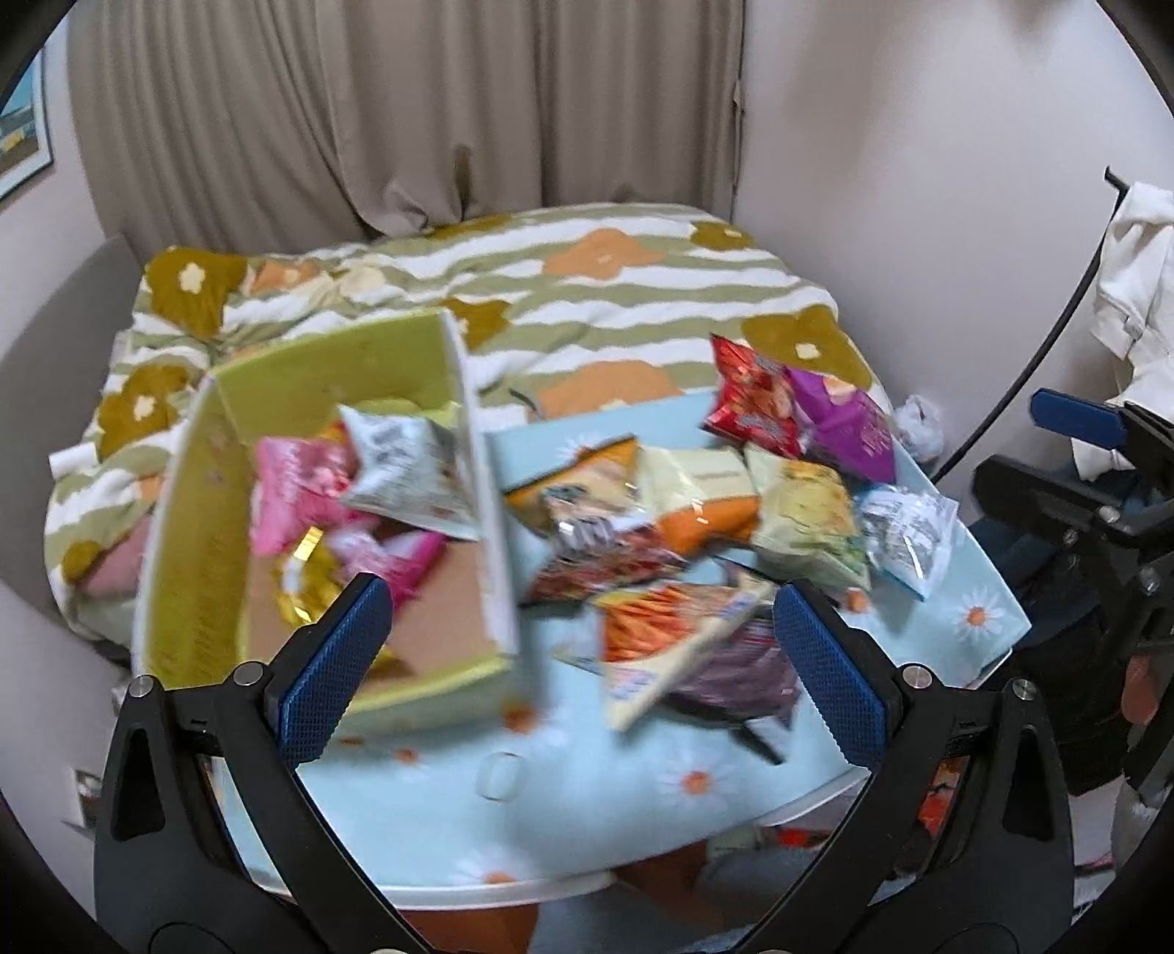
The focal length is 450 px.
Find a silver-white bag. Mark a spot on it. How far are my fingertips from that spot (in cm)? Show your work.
Where the fingertips would meet: pixel (584, 575), depth ≈ 13.1 cm
Silver-white bag: pixel (412, 470), depth ≈ 32.6 cm
Ahead = object depth - fingertip depth = 32.6 - 13.1 = 19.5 cm
Right of the fingertips ≈ -13.1 cm
Down from the fingertips ≈ -2.5 cm
Total distance = sqrt(ahead^2 + right^2 + down^2) = sqrt(19.5^2 + (-13.1)^2 + (-2.5)^2) = 23.6 cm
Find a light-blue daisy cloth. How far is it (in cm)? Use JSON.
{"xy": [514, 800], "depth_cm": 24.2}
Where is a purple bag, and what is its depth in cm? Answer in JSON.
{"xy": [844, 426], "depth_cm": 36.4}
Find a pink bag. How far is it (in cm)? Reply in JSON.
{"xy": [301, 485], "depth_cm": 31.4}
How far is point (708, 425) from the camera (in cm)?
40.2
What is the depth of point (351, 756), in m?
0.24
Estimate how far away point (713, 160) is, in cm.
122.7
